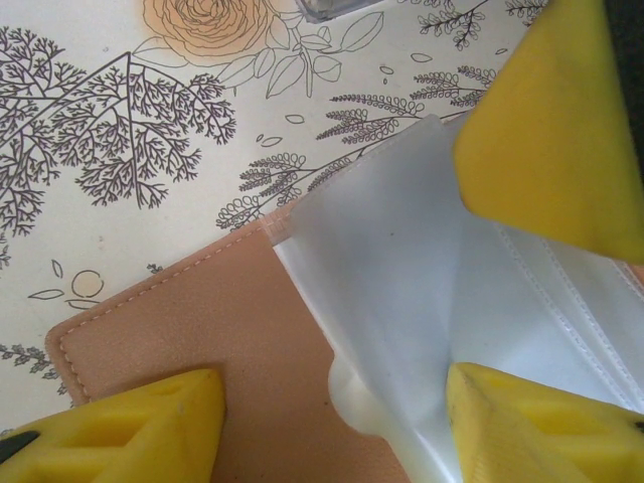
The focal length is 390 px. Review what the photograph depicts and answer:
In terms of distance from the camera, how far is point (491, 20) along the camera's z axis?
0.134 meters

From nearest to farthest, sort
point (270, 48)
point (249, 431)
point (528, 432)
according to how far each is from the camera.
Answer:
point (528, 432), point (249, 431), point (270, 48)

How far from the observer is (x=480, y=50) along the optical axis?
131 millimetres

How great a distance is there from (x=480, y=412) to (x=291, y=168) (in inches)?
3.03

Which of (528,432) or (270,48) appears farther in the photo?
(270,48)

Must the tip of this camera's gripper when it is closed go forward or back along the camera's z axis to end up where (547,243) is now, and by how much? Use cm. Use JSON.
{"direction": "forward", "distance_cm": 2.3}

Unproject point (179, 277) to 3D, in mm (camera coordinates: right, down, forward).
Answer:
(-38, 9, 103)

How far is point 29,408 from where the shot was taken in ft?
0.301

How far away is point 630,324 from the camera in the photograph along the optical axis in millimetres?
116

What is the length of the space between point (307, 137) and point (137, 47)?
0.187 ft

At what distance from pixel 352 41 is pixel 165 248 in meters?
0.086

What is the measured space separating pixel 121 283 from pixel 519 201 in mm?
93

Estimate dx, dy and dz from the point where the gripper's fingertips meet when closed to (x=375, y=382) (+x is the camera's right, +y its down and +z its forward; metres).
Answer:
(0.011, 0.002, 0.007)

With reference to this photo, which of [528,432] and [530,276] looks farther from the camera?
[530,276]

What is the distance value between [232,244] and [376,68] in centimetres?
7.2

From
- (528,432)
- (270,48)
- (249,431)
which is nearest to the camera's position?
(528,432)

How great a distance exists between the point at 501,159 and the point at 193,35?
100 mm

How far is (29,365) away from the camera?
0.093 meters

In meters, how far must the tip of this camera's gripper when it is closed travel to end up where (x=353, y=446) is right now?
0.019

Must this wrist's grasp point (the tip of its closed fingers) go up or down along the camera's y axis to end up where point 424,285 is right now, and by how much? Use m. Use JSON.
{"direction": "up", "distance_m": 0.023}

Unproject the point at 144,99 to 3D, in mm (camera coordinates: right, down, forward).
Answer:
(-52, -41, 112)

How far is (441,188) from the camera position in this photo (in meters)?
0.113

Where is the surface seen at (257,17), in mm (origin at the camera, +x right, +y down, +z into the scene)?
(-22, -71, 122)

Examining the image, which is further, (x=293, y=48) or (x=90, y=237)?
(x=293, y=48)

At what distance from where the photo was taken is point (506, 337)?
4.27 inches

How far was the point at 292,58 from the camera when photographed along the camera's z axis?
0.121 m

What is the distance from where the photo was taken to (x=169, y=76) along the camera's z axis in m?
0.114
